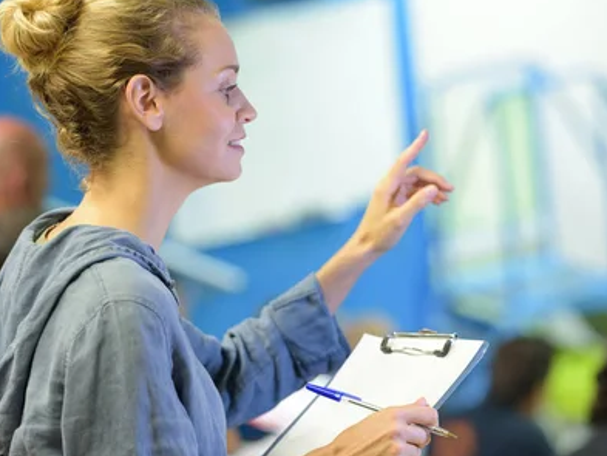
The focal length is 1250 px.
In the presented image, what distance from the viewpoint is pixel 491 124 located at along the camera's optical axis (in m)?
6.17

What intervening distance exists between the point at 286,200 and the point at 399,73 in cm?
86

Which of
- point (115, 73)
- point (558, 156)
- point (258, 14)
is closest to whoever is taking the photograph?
point (115, 73)

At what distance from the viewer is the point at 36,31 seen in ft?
4.76

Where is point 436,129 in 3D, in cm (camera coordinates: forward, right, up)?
(618, 65, 49)

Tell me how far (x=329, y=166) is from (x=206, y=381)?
4.31 metres

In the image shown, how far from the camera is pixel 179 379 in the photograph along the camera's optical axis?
4.35 ft

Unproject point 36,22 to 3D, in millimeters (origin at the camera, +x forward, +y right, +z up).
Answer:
(1456, -314, 241)

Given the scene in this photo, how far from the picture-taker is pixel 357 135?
5760 millimetres

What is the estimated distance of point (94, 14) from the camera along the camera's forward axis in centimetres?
144

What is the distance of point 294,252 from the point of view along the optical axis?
570 centimetres

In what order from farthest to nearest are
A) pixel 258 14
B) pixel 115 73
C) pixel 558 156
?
pixel 558 156
pixel 258 14
pixel 115 73

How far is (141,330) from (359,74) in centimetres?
459

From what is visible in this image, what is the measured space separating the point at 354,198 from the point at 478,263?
3.03ft

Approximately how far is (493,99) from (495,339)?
117cm

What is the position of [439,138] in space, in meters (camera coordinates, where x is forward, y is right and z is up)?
(6.17, 0.67, 0.44)

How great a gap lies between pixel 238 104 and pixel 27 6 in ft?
0.92

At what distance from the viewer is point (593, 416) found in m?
2.75

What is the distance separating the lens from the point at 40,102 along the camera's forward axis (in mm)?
1512

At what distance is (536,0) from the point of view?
21.1ft

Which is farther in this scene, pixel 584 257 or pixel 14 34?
pixel 584 257

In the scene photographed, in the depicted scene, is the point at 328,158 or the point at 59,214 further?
the point at 328,158

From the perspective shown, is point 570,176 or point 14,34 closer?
point 14,34
